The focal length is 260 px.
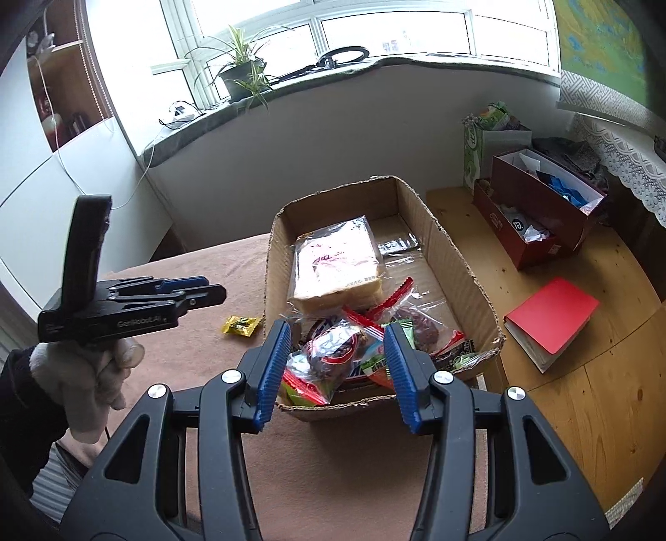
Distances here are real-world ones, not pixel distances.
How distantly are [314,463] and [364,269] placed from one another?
6.97 inches

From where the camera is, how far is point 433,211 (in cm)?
74.5

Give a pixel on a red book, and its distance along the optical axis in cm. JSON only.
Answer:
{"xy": [552, 314], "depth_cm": 36.9}

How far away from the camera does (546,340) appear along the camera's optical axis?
33.6 cm

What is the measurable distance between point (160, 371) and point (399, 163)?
798 mm

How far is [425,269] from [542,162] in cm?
59.9

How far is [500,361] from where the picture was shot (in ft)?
1.305

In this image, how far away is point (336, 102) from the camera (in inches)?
24.31

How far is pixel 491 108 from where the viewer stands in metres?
0.533

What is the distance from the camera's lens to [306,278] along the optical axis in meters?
0.242

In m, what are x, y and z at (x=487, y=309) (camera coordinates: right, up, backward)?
(0.113, -0.034, -0.164)

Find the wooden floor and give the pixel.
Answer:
(583, 395)

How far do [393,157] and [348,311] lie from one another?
0.660 m

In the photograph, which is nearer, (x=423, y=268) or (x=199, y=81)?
(x=423, y=268)

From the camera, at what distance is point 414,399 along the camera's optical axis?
0.069 m

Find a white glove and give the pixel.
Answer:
[100, 375]

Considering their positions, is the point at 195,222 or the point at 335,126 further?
the point at 195,222

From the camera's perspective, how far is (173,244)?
0.922 metres

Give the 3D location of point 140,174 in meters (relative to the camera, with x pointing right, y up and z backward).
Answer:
(-0.712, 0.327, -0.705)
